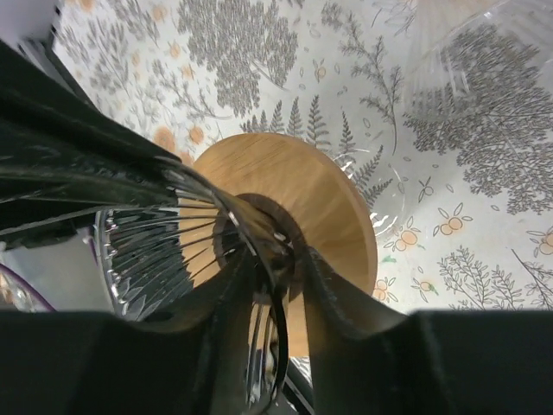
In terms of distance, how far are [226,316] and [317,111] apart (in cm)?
24.9

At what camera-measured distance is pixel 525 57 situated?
0.213m

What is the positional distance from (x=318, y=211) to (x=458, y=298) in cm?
18.4

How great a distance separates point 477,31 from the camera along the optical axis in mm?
223

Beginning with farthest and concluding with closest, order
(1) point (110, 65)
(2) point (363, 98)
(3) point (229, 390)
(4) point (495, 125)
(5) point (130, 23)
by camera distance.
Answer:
(1) point (110, 65) > (5) point (130, 23) > (2) point (363, 98) > (4) point (495, 125) > (3) point (229, 390)

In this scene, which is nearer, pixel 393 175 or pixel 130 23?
pixel 393 175

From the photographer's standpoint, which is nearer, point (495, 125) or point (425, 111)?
point (495, 125)

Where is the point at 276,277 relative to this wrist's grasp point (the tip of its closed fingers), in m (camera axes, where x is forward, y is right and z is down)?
(-0.011, 0.001, 0.008)

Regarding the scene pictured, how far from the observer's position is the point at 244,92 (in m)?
0.332

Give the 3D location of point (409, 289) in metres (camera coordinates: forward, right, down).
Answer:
(0.287, 0.110, 0.066)

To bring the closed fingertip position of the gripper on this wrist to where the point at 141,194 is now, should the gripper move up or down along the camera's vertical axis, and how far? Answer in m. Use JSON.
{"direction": "up", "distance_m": 0.026}

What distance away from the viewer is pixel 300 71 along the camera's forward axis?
0.296m

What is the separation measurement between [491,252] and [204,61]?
0.316 metres

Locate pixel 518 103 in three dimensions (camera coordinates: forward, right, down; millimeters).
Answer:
(220, 157, -71)

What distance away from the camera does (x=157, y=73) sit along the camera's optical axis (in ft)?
1.279

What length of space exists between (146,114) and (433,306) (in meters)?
0.378

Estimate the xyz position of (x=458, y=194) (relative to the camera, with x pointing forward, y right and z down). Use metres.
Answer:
(0.251, 0.133, -0.013)

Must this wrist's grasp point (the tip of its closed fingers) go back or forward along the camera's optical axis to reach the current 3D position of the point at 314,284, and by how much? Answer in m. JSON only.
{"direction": "back", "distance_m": 0.049}

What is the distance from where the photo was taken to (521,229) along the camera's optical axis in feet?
0.769

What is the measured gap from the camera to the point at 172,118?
39.3cm

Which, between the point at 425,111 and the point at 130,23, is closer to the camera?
the point at 425,111

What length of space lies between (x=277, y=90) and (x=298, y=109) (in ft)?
0.093

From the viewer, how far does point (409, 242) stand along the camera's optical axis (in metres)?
0.278

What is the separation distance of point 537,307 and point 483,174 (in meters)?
0.103

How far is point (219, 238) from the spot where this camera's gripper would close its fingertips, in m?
0.043

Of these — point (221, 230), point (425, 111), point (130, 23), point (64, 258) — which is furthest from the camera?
point (64, 258)

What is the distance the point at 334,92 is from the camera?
0.932 ft
